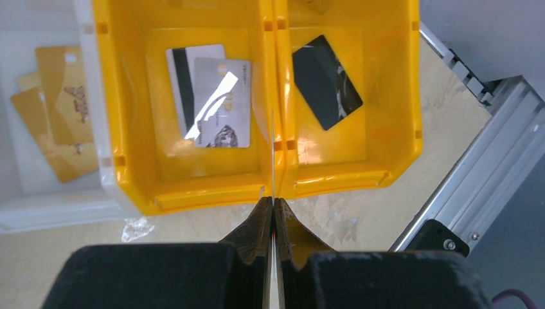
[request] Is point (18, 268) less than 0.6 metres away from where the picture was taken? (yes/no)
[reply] Yes
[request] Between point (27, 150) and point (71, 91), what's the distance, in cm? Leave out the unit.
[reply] 6.6
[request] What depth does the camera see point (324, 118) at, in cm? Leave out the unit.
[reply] 29.8
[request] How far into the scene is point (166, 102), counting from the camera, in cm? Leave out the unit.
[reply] 26.7
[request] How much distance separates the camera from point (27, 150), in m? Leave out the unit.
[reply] 0.250
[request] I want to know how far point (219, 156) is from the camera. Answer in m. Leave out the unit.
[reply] 0.283
